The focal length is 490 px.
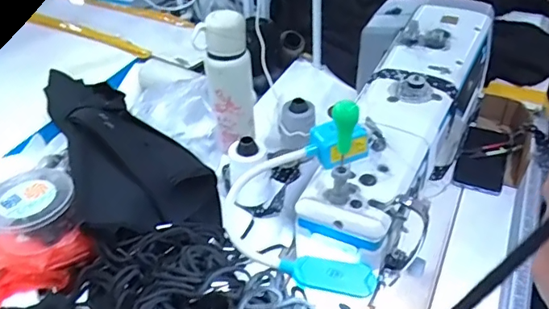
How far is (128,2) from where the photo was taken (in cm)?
135.9

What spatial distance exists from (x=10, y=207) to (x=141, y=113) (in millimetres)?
316

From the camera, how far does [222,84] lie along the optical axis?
0.765m

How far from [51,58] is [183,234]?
68.4 centimetres

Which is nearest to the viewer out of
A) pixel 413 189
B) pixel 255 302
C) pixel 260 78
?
pixel 413 189

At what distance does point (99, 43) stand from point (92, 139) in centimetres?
51.4

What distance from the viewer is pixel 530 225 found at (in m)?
0.707

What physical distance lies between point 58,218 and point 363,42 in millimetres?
526

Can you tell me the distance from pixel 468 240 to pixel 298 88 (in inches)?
18.65

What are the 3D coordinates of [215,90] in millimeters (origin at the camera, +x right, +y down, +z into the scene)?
(-93, -100, 772)

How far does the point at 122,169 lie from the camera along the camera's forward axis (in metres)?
0.688

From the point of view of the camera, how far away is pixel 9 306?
63.0 cm

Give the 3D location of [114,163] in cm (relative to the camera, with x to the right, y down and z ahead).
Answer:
(-22.6, 1.3, 69.4)

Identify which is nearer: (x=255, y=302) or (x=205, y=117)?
(x=255, y=302)

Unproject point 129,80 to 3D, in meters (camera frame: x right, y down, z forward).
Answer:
(-0.313, -0.160, 1.053)

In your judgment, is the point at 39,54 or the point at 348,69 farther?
the point at 39,54

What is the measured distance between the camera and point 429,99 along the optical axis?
57.6 centimetres

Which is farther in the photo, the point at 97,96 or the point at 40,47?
the point at 40,47

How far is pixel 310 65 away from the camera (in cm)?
106.1

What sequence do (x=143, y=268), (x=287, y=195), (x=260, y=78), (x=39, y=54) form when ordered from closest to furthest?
(x=143, y=268) < (x=287, y=195) < (x=260, y=78) < (x=39, y=54)

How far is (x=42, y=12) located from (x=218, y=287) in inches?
43.83

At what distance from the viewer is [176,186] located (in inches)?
27.20

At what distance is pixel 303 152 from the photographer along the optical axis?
0.502 meters
